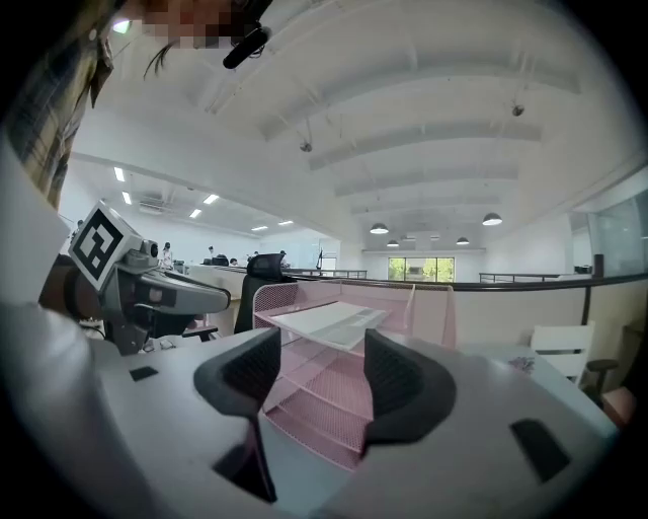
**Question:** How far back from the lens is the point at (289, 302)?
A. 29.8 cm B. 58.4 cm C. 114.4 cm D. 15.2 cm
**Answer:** A

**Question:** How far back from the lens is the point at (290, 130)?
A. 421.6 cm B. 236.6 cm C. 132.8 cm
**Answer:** B

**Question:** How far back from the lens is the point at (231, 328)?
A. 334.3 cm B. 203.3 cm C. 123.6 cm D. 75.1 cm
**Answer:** C

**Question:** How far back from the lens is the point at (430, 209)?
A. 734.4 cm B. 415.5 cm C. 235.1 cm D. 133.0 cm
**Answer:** B

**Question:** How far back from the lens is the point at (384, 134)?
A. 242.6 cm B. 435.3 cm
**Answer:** A

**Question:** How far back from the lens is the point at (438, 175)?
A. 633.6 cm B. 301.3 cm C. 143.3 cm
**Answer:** B

